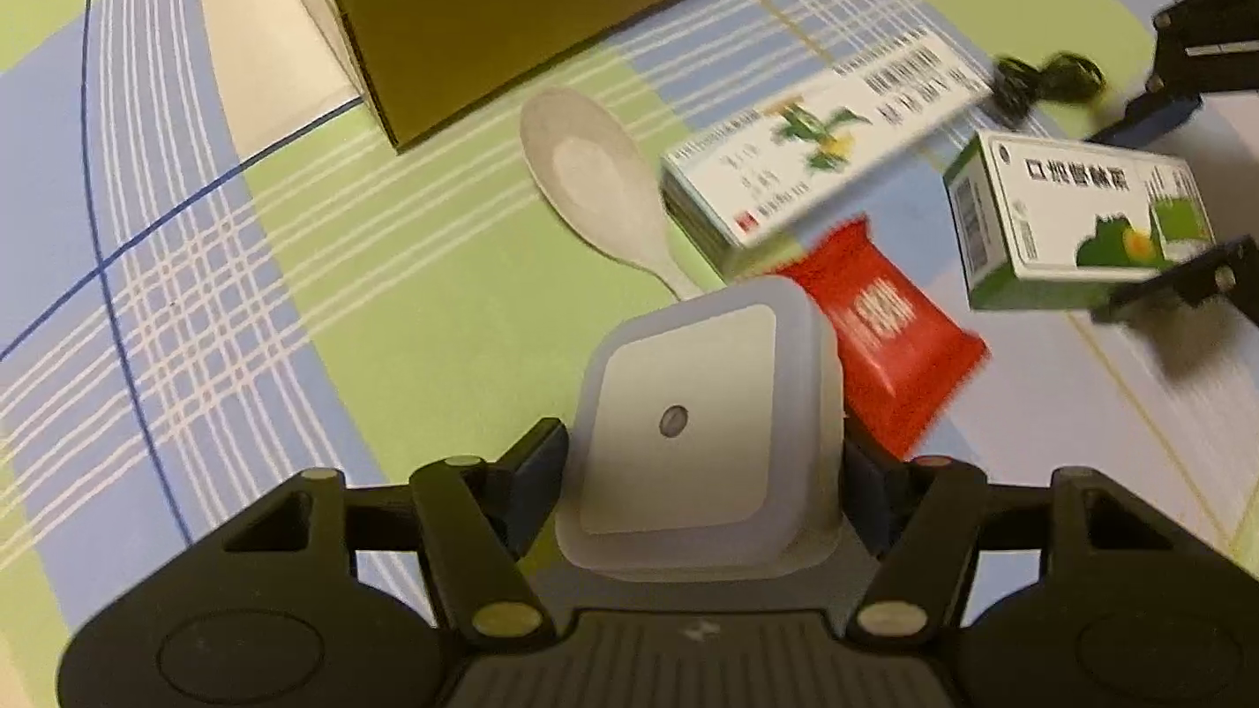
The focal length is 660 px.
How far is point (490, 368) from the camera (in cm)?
18.4
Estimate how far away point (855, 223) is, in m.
0.20
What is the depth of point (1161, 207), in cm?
20.4
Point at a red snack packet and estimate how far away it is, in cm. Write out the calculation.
Position in the image: (904, 354)
Opposite edges: (803, 257), (942, 404)
Span in pixels = sqrt((942 - 803)**2 + (404 - 257)**2) = 202 px
Real span ~ 6.0 cm
Distance from the camera = focal length * real span / span in pixels = 660 * 6.0 / 202 = 19.6 cm
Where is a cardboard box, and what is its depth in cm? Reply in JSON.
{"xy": [1056, 222], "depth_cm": 19.6}
